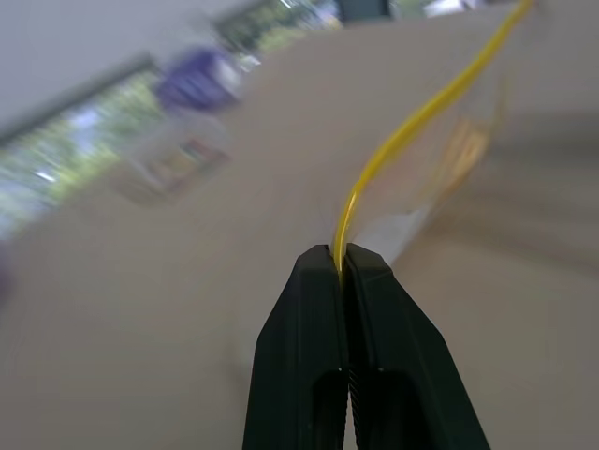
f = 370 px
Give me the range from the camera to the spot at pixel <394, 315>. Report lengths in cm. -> ~6.6 cm
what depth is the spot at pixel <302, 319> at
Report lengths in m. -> ~0.065 m
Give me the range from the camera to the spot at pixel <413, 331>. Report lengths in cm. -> ~6.4 cm
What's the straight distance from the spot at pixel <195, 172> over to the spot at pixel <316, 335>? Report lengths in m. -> ~0.403 m
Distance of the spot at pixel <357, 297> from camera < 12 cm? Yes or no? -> yes
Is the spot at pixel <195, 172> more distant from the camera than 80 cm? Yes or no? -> no
